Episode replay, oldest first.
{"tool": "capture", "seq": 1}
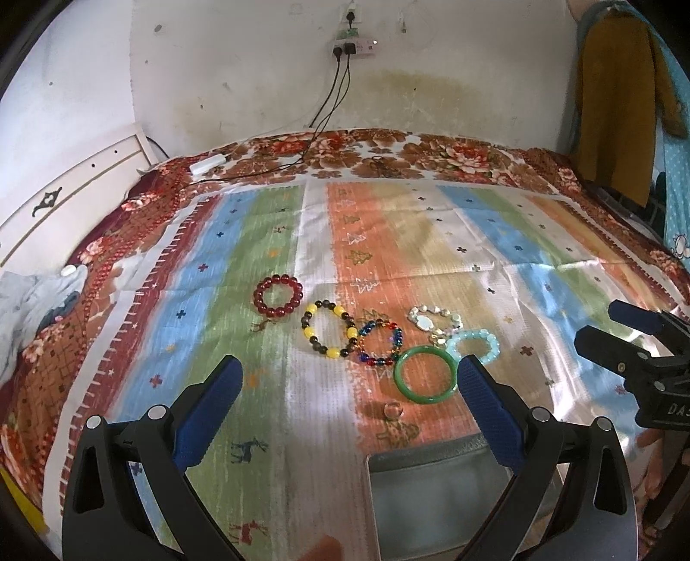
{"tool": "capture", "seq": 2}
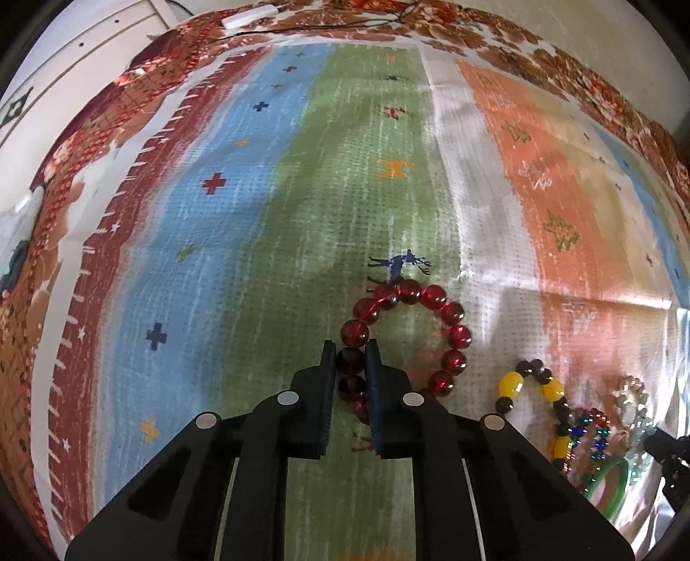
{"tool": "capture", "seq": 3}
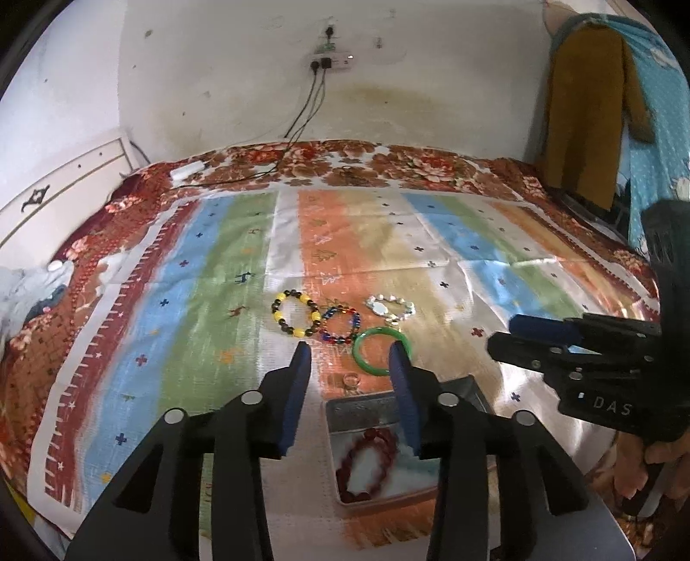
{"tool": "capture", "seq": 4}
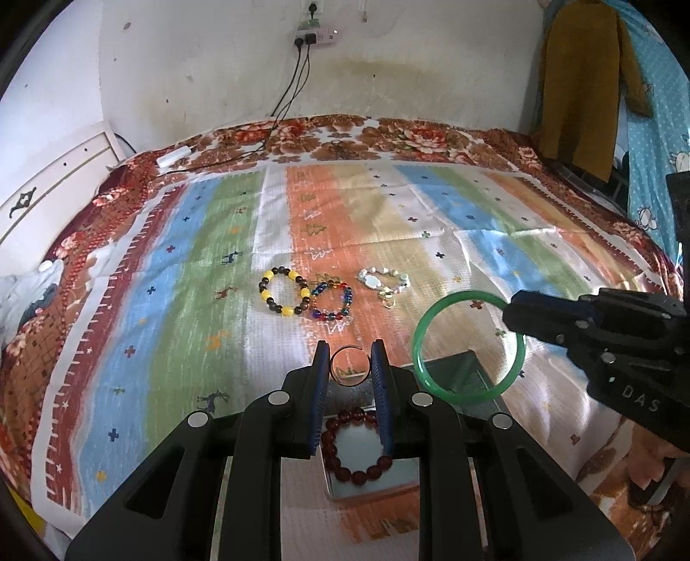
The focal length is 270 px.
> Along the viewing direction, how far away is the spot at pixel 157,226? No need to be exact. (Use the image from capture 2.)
Roughly 15 cm from the viewpoint.
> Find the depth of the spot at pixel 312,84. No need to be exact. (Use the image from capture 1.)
It's 79 cm away.
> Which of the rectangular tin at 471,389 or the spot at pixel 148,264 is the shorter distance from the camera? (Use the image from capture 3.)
The rectangular tin at 471,389 is closer to the camera.
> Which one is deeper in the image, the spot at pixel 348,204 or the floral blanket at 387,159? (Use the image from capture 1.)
I'd go with the floral blanket at 387,159.
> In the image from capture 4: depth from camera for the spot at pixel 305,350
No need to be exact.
28 cm or so.
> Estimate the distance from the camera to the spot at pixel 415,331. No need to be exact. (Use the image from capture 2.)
I'd say 13 cm.
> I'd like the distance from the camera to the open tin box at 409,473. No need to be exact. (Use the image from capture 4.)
The depth is 18 cm.
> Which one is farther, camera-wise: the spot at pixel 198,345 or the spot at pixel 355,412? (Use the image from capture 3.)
The spot at pixel 198,345.
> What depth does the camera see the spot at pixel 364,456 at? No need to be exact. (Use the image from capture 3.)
Depth: 21 cm.
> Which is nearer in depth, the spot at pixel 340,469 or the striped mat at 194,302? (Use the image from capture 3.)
That's the spot at pixel 340,469.
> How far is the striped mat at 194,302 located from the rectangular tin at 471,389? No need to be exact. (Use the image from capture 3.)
Around 38 cm, point to point.
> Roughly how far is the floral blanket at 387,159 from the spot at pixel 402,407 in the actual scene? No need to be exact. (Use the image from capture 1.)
They're about 82 cm apart.
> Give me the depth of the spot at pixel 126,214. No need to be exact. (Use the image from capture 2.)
16 cm or so.
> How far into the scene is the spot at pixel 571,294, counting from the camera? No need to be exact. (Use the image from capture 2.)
Approximately 14 cm.
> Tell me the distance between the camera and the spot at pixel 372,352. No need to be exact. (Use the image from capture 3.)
Estimated at 32 cm.
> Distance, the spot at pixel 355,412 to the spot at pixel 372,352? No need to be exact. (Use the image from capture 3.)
My estimate is 11 cm.
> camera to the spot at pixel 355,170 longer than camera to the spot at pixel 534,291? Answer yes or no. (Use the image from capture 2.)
Yes
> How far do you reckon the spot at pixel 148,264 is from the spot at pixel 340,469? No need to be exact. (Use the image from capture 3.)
About 50 cm.
